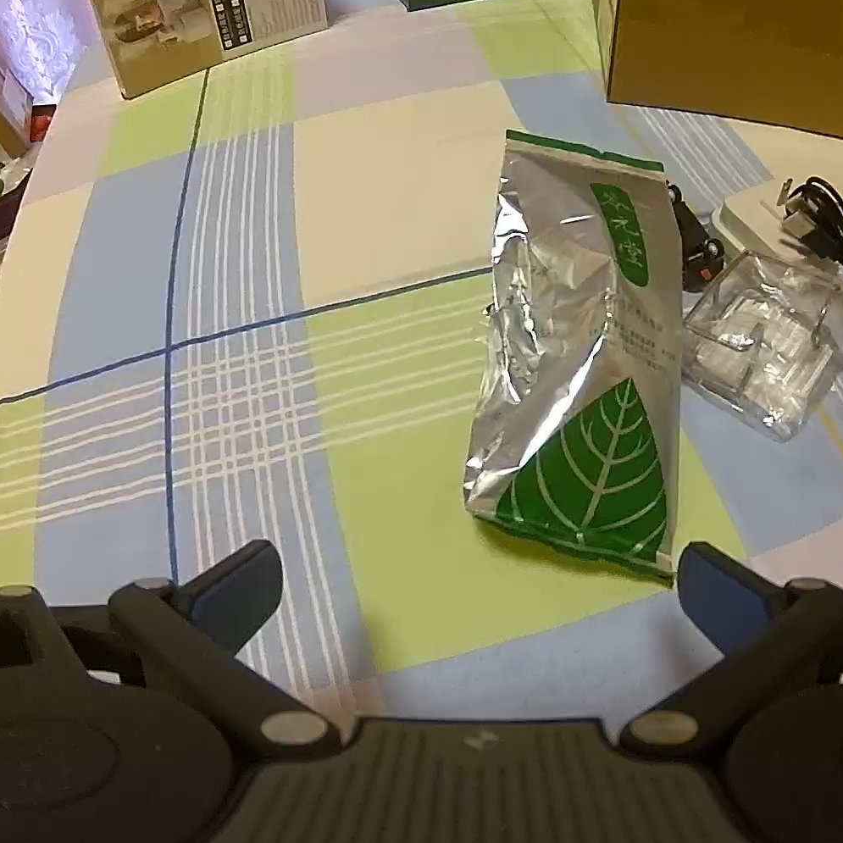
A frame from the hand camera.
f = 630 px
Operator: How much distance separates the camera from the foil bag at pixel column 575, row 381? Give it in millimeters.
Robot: It's about 217 millimeters away.
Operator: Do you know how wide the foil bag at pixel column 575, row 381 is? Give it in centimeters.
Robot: The foil bag at pixel column 575, row 381: about 7.9 centimeters.
